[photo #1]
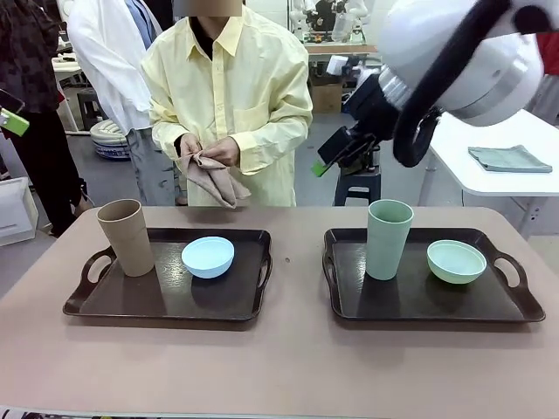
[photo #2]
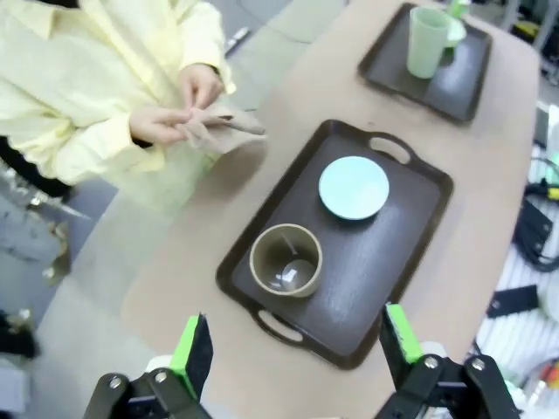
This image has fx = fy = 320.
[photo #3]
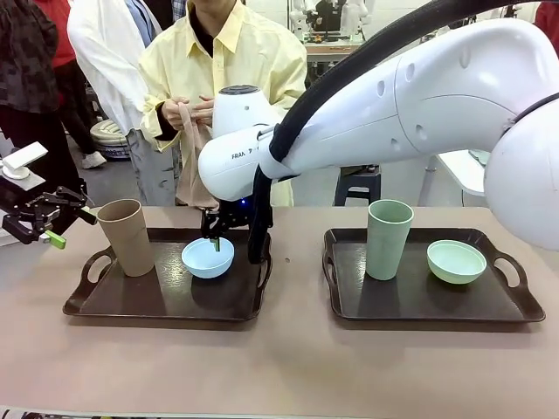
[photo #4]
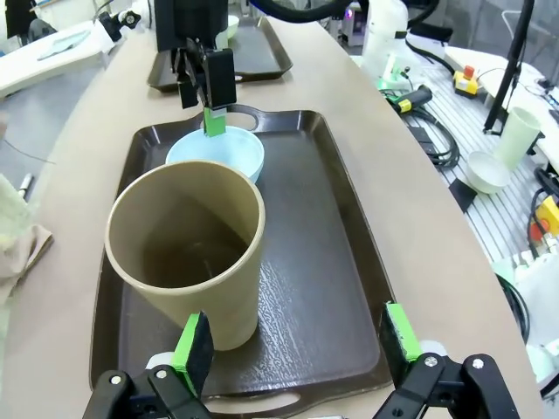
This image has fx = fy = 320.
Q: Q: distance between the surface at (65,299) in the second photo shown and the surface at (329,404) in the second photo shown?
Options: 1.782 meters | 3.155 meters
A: 1.782 meters
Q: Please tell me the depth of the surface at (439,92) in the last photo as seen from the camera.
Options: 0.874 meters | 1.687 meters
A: 0.874 meters
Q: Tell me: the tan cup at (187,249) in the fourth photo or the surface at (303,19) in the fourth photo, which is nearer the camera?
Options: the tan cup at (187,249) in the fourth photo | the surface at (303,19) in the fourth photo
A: the tan cup at (187,249) in the fourth photo
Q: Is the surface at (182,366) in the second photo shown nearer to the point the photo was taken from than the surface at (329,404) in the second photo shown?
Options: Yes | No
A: Yes
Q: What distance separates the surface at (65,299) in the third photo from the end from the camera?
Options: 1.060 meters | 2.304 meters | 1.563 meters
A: 1.563 meters
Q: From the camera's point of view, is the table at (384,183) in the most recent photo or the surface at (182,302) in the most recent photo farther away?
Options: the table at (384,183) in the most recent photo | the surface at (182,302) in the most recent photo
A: the table at (384,183) in the most recent photo
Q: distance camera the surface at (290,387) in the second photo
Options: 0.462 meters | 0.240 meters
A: 0.462 meters
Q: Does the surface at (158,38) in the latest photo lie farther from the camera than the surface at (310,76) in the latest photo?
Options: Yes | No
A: No
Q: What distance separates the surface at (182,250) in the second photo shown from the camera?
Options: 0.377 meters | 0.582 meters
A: 0.582 meters
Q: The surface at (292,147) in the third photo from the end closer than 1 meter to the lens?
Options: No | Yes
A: Yes
